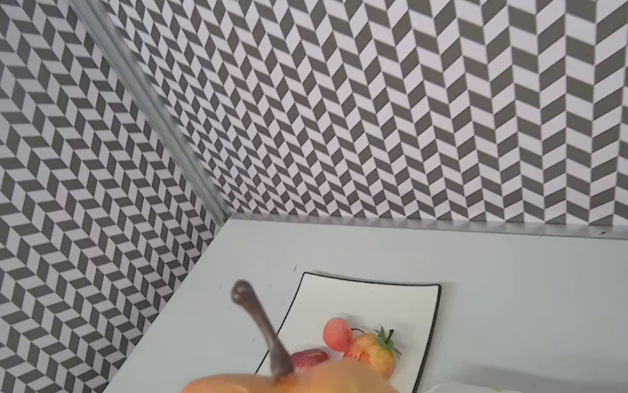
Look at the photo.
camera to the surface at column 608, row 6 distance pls 0.418 meters
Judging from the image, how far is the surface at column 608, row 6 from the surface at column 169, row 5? 0.522 meters
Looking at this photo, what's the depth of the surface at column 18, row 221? 0.625 meters
